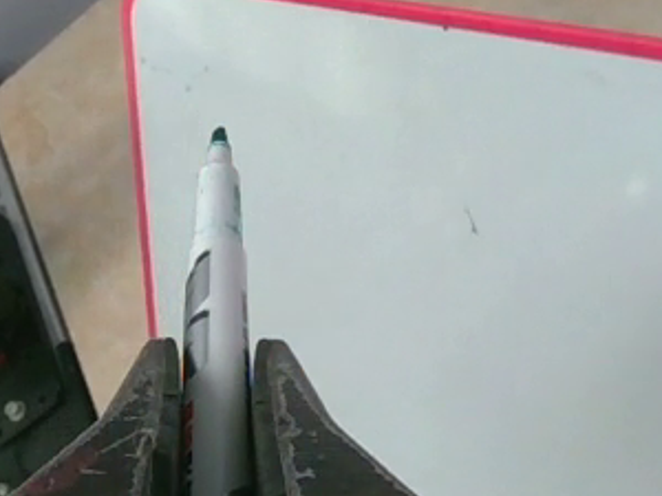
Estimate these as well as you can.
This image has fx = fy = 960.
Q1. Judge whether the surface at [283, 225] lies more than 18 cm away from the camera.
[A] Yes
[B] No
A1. [A] Yes

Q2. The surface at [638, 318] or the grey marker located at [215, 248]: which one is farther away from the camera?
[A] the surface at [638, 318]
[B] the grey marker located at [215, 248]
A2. [A] the surface at [638, 318]

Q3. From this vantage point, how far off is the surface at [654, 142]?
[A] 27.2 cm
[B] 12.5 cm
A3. [A] 27.2 cm

